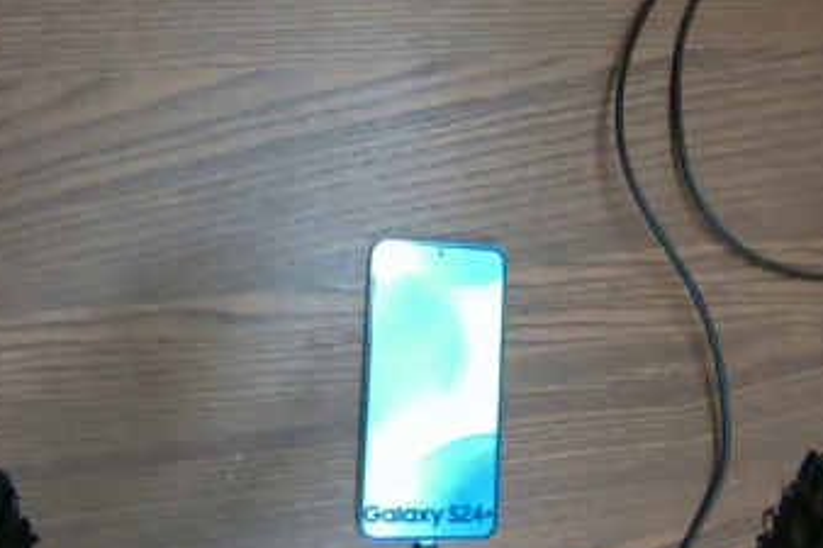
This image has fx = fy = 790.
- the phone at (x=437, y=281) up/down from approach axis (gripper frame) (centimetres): 14.0 down
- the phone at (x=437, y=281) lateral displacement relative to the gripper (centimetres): 1.3 right
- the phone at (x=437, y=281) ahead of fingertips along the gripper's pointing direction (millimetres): 307
